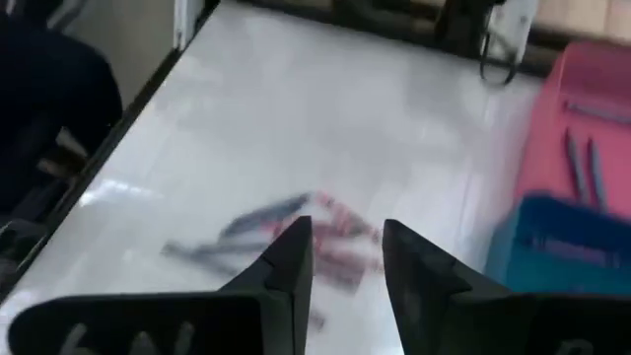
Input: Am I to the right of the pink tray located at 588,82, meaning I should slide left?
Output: No
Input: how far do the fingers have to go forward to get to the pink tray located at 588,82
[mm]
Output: 288 millimeters
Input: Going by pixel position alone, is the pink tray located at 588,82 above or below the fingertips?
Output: Above
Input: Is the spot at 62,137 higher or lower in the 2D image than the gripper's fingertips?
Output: Higher
